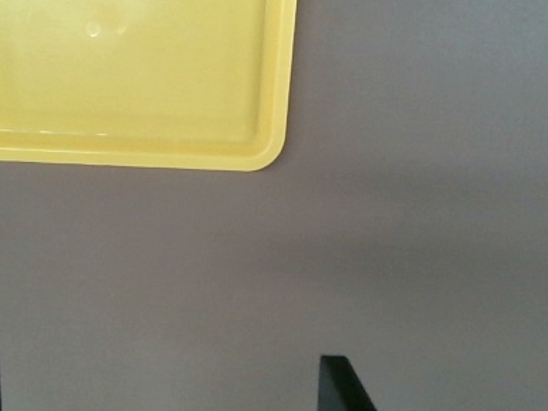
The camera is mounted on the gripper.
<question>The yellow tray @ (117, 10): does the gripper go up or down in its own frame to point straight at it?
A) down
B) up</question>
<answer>B</answer>
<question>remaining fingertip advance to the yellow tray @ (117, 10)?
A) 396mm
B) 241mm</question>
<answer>A</answer>
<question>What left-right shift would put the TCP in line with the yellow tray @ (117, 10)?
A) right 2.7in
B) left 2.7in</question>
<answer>B</answer>
